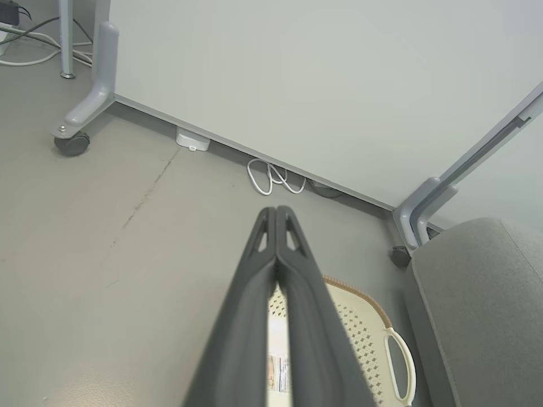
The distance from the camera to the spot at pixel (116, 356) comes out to 43.1 cm.
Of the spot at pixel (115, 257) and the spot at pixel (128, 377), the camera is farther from the spot at pixel (115, 257).
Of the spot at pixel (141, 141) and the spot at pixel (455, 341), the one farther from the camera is the spot at pixel (141, 141).
